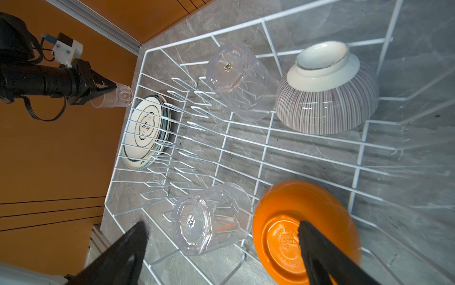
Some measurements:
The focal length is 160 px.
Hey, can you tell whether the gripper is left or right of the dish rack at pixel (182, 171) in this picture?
Right.
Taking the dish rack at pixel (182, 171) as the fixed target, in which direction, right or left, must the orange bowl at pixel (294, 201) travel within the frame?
Left.
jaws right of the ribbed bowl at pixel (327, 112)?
No.
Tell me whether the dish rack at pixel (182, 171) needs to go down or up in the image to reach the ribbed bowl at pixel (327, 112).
Up.
